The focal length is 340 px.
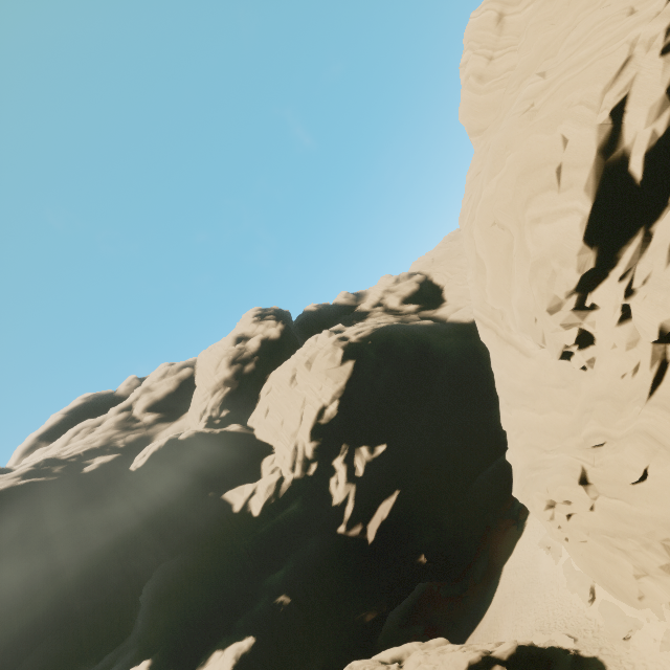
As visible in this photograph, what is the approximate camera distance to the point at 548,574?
1091 inches

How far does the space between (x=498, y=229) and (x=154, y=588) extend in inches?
2144

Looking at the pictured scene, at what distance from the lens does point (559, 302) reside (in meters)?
16.7

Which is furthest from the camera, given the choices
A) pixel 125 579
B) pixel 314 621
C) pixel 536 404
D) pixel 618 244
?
pixel 125 579

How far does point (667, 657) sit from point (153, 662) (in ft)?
140

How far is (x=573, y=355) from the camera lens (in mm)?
18844

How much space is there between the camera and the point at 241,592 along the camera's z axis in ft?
132

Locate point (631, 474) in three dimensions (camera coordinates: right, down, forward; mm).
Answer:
(14978, 7053, 16906)

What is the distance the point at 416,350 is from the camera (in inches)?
2386

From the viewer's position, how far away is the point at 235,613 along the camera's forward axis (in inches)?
1516

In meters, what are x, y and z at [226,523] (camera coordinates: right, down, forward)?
(-15.34, 26.76, 47.44)

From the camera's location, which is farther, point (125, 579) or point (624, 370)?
point (125, 579)

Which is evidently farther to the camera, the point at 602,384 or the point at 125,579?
the point at 125,579

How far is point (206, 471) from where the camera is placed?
58.1 m

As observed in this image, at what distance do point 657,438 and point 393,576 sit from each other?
1310 inches

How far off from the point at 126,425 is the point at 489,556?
73.7 meters

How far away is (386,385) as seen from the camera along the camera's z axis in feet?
184

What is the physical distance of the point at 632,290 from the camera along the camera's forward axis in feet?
48.2

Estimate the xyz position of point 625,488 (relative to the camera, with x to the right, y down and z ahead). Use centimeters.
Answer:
(1493, 788, 1722)

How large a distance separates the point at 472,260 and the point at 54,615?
66082 millimetres

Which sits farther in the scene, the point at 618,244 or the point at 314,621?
the point at 314,621

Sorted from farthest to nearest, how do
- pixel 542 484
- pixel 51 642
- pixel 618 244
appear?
pixel 51 642, pixel 542 484, pixel 618 244

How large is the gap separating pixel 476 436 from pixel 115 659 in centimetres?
5217
